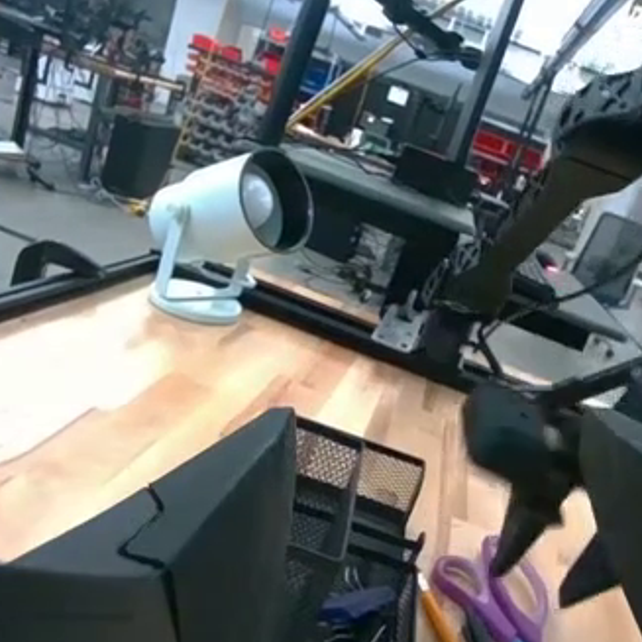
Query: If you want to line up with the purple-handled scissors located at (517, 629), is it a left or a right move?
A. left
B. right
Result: B. right
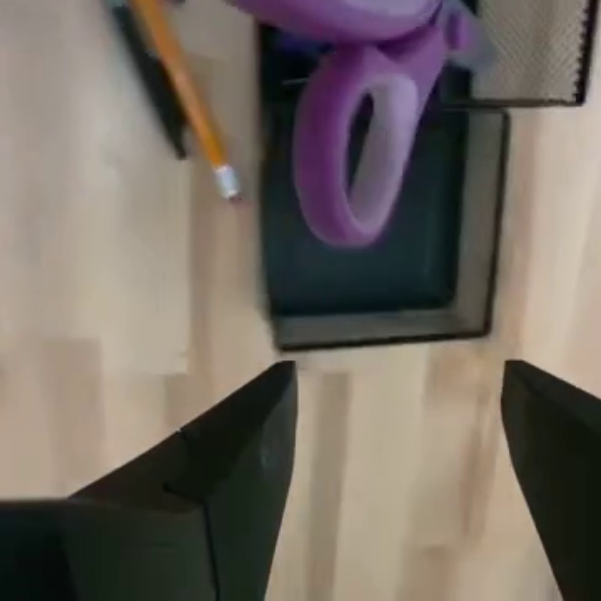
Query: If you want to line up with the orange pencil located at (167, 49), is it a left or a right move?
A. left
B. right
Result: A. left
